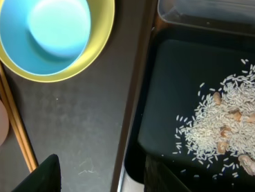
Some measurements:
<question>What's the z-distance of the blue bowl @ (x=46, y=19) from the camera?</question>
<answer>It's roughly 11.6 inches from the lens.</answer>
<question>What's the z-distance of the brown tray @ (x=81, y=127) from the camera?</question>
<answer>It's roughly 12.3 inches from the lens.</answer>
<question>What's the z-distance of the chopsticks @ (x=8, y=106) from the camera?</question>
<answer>It's roughly 12.6 inches from the lens.</answer>
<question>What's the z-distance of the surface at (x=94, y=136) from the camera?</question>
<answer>It's roughly 12.3 inches from the lens.</answer>
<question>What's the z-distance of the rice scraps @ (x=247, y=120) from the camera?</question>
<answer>It's roughly 11.1 inches from the lens.</answer>
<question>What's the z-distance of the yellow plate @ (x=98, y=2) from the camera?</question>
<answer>It's roughly 11.2 inches from the lens.</answer>
